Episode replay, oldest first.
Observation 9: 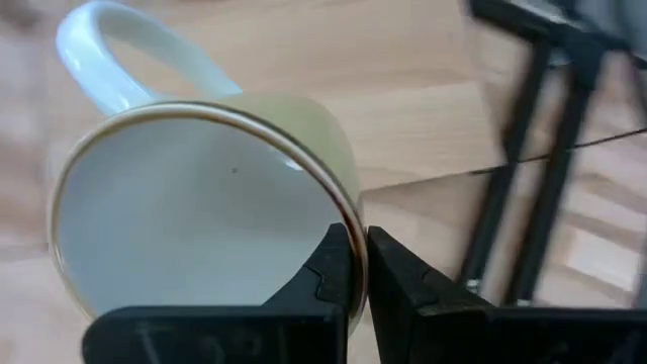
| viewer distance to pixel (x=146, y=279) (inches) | 4.6 |
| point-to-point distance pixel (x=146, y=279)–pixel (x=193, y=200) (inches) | 1.3 |
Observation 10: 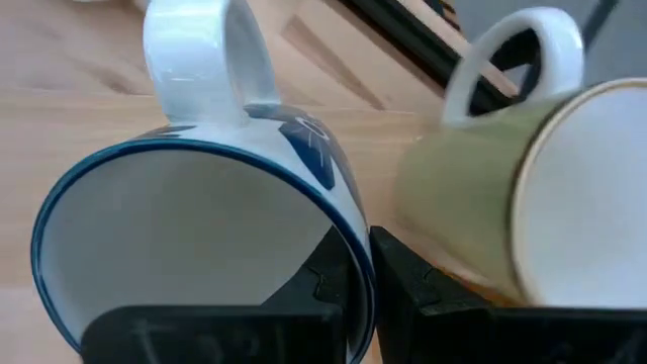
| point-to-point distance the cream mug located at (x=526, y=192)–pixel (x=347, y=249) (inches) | 2.4 |
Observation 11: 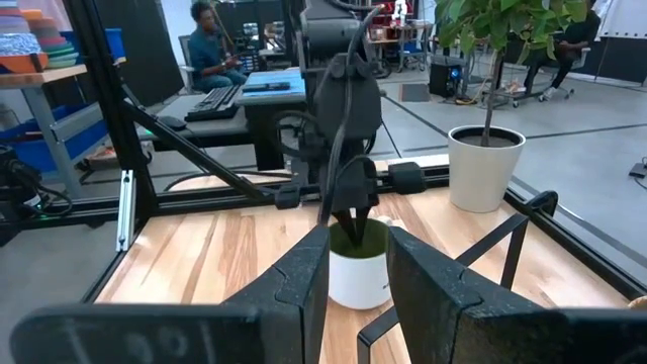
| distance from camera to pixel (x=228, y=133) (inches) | 39.8 |
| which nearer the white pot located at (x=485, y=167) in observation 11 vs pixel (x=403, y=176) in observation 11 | pixel (x=403, y=176) in observation 11 |
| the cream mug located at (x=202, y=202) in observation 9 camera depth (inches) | 4.7 |
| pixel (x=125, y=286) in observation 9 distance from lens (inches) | 4.5 |
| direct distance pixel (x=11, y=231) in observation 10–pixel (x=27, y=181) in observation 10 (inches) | 1.0 |
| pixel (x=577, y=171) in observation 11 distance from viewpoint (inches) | 104.9 |
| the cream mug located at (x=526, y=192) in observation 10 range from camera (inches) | 4.0 |
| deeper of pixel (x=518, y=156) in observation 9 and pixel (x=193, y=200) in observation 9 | pixel (x=518, y=156) in observation 9 |
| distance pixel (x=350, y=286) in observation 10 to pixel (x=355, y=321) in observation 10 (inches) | 0.4 |
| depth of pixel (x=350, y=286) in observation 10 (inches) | 3.3 |
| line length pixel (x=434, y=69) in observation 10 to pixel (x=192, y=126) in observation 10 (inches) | 8.0 |
